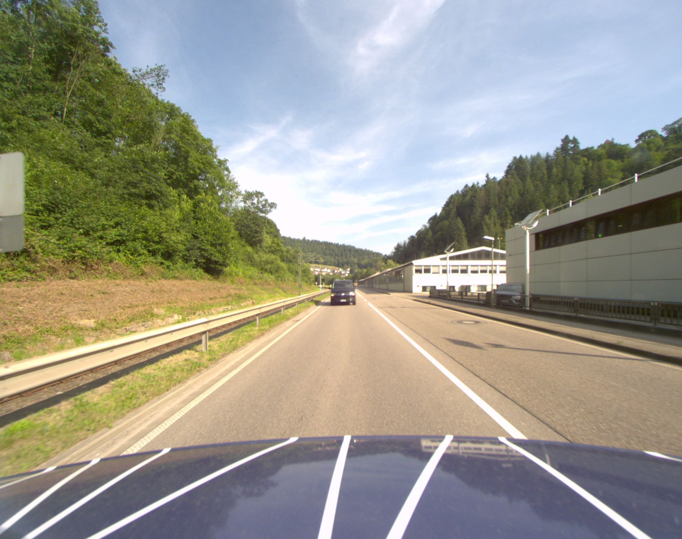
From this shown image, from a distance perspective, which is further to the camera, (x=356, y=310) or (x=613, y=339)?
(x=356, y=310)

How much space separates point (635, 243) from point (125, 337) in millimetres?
25645

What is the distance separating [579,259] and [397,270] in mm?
35327

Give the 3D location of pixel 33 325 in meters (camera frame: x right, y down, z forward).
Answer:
(-10.92, 2.01, 10.91)

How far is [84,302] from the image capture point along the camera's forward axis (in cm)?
1384

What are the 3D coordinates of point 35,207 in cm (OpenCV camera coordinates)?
(-1523, -302, 1561)

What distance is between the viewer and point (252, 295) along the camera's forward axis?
35.2 metres

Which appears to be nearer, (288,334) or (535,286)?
(288,334)

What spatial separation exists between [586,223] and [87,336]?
2793 cm

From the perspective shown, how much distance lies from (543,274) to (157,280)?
1176 inches

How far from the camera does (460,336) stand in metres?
8.91

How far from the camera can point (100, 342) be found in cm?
1181

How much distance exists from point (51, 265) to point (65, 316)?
15.2 feet

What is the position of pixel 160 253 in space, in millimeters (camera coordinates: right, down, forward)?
(-13962, -1192, 23750)

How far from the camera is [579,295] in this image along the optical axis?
19912 mm

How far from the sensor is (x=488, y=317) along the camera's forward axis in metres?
12.2

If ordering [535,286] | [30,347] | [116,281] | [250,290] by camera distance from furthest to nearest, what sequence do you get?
1. [250,290]
2. [535,286]
3. [116,281]
4. [30,347]

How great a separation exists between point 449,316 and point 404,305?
23.4ft

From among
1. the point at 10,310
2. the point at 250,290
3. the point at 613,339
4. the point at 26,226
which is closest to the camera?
the point at 613,339

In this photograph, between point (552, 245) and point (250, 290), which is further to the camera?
point (250, 290)

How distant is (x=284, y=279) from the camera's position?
6850 centimetres

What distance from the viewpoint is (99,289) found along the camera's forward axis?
1572cm

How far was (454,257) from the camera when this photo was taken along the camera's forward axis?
48254mm
